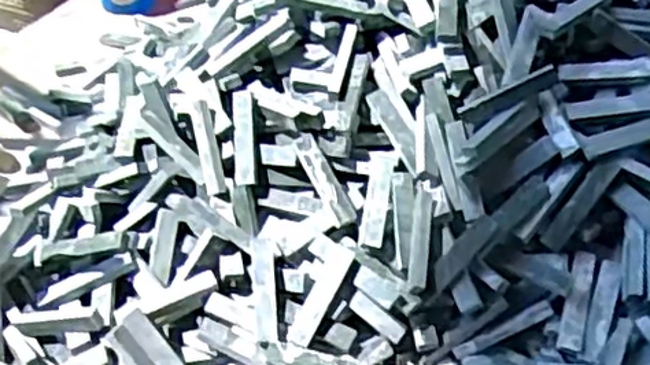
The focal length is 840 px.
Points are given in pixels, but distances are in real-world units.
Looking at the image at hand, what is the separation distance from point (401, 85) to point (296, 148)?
0.259 ft

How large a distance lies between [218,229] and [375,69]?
147 millimetres

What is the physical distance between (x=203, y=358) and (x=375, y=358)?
0.10 m

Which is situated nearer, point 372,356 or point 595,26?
point 372,356

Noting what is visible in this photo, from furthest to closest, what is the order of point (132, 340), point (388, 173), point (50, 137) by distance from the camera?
1. point (50, 137)
2. point (388, 173)
3. point (132, 340)

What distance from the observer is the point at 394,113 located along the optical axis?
0.53m

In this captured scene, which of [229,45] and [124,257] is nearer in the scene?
[124,257]

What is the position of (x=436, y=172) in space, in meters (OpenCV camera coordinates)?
(0.068, -0.006, 0.515)

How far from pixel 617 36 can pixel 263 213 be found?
24.7 cm

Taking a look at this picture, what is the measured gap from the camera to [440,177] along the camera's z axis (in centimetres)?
51.5

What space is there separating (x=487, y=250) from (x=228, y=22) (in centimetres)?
23.2

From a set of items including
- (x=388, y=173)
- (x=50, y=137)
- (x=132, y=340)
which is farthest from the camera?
(x=50, y=137)

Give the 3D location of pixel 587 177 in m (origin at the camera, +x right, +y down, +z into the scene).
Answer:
(0.154, -0.003, 0.500)

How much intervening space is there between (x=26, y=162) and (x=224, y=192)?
19.0 cm

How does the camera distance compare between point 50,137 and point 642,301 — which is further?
point 50,137

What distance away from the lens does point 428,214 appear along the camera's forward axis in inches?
19.65

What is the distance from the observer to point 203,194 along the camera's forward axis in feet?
1.73

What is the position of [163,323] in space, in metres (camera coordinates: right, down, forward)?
(-0.094, 0.082, 0.486)

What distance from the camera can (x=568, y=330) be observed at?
48.4 cm

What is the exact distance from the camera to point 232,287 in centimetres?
49.9

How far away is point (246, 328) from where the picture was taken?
0.48 meters

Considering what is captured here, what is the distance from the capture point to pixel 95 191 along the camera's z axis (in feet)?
1.79

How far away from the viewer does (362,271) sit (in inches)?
19.26
